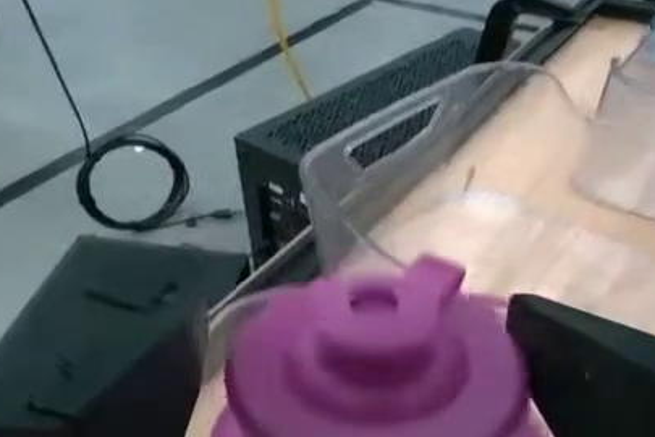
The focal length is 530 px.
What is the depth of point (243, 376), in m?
0.095
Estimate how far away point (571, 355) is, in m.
0.084
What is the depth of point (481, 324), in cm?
10.0
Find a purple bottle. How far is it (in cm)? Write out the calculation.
Position in the image: (376, 424)
Endpoints: (227, 386), (526, 386)
Span in the image = 526 - 227 = 299 px
True span ≈ 5.3 cm
Distance = focal length * true span / span in the image = 530 * 5.3 / 299 = 9.4 cm
